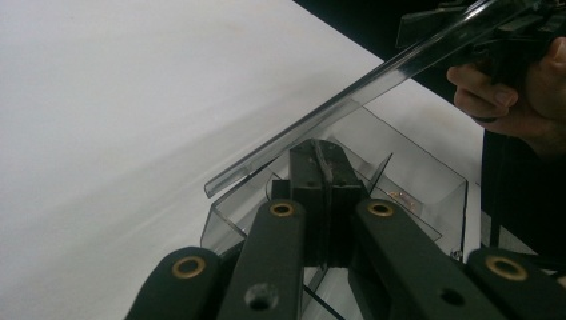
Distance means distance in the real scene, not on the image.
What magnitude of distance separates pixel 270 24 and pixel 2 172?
15.09 inches

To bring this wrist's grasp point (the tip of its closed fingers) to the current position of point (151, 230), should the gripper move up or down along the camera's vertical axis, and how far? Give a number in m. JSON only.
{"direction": "down", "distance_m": 0.031}

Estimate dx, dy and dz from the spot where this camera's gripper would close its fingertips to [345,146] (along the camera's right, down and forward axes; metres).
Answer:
(0.052, -0.021, 0.173)

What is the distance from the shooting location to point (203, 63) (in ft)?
0.96

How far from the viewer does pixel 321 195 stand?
0.07 meters

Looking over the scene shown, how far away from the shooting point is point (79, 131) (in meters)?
0.18

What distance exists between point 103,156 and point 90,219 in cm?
4.5

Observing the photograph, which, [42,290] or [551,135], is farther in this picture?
[551,135]

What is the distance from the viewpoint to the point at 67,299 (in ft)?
0.41

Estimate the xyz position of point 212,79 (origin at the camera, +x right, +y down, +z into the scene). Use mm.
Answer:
(-68, -78, 280)

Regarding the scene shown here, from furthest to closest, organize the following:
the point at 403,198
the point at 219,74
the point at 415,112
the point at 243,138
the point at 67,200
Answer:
the point at 415,112 > the point at 219,74 > the point at 403,198 > the point at 243,138 > the point at 67,200

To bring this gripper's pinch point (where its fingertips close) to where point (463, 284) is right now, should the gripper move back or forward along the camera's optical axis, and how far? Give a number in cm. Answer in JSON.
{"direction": "back", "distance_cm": 7.1}

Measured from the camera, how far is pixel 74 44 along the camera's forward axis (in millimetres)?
238

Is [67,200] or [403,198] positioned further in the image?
[403,198]

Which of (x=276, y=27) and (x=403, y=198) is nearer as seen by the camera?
(x=403, y=198)

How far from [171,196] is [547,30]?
286 mm

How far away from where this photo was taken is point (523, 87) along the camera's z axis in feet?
0.82

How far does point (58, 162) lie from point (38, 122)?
0.116 feet

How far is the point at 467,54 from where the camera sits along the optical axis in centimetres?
22.8

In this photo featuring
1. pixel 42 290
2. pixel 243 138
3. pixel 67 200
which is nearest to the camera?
pixel 42 290

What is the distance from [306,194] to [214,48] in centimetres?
30.0

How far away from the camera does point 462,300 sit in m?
0.04

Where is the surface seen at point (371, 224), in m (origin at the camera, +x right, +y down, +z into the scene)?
(0.017, 0.012, 0.056)

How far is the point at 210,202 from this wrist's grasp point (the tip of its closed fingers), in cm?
9.2

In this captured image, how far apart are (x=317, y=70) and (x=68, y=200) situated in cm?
32.1

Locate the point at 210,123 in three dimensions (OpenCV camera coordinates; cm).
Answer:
(-5.9, -3.0, 23.6)

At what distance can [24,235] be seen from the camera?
134mm
